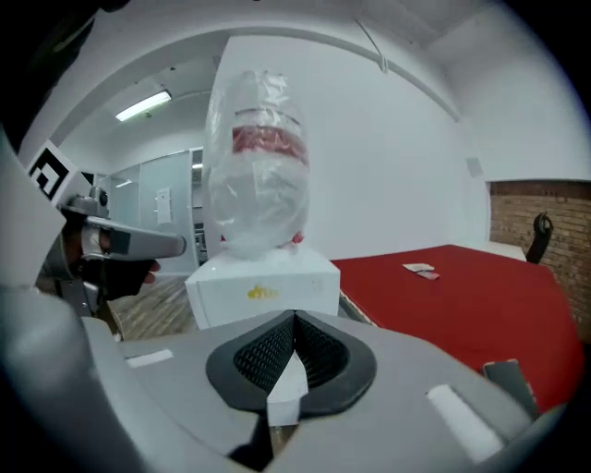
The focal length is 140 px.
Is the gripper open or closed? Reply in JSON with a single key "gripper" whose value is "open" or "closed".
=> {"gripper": "closed"}
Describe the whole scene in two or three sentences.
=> A large, clear plastic object with a red band around it stands on a white box-like base, in front of a gripper with black textured fingertips. To the right is a red surface with a few small items on it, and behind it are a white wall and a section of brick wall. On the left are part of a grey device with a black-and-white marker, a glass partition and a ceiling light.
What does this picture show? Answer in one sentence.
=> It shows a wide-angle view from a gripper facing a clear plastic object on a white base, beside a red surface in a white-walled room.
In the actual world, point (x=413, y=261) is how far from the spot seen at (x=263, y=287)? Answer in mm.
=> 609
